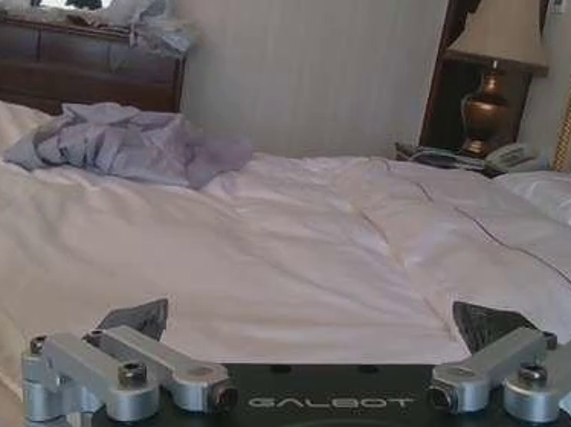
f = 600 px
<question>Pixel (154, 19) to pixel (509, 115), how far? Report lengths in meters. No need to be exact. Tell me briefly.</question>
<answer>roughly 1.8 metres</answer>
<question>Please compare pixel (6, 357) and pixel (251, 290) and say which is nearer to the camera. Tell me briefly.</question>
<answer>Pixel (6, 357) is nearer the lens.</answer>
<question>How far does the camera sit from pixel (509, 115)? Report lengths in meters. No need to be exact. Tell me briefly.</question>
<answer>2.7 metres.</answer>
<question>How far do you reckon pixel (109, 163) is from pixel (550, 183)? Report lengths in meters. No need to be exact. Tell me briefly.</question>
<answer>I get 1.3 metres.</answer>
